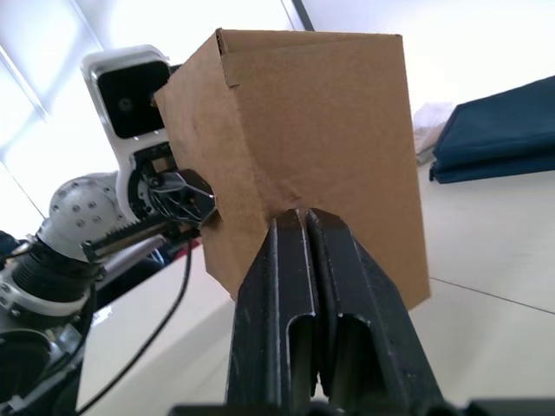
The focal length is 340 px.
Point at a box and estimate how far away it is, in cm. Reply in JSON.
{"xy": [288, 120], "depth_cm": 10.4}
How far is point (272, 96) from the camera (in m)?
0.099
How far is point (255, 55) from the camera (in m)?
0.095
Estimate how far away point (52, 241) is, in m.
0.252
